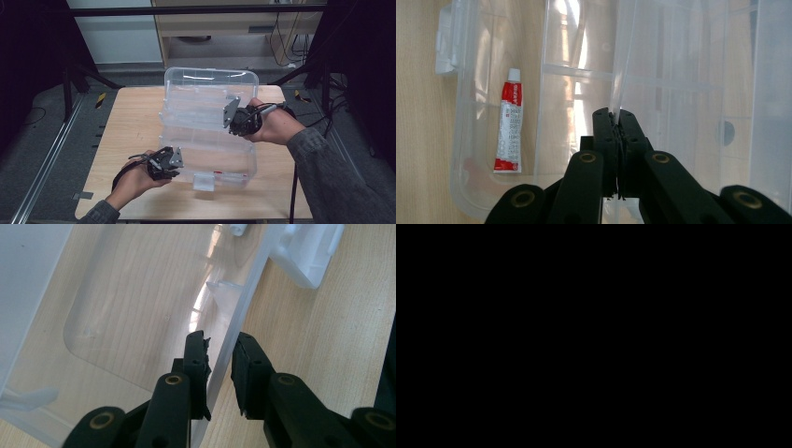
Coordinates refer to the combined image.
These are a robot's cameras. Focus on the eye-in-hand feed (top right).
The longest visible dimension of the red-and-white tube near [509, 126] is 13.6 centimetres.
The breadth of the red-and-white tube near [509, 126] is about 2.6 centimetres.
The photo places the red-and-white tube near [509, 126] at a depth of 25.8 centimetres.
